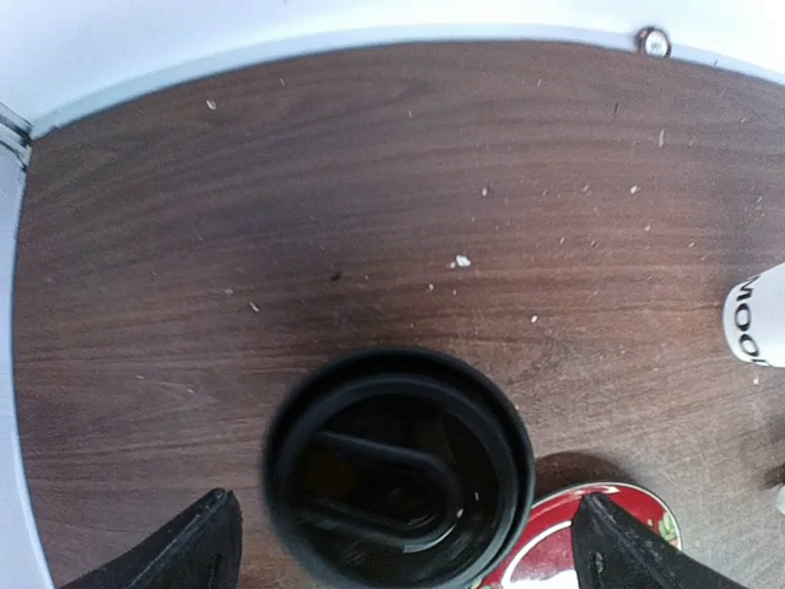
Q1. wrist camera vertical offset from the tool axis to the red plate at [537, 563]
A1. down 5.4 in

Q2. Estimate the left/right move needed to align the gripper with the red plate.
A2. right 3.1 in

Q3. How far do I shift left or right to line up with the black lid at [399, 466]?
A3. left 0.1 in

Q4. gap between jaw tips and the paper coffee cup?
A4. around 10.3 in

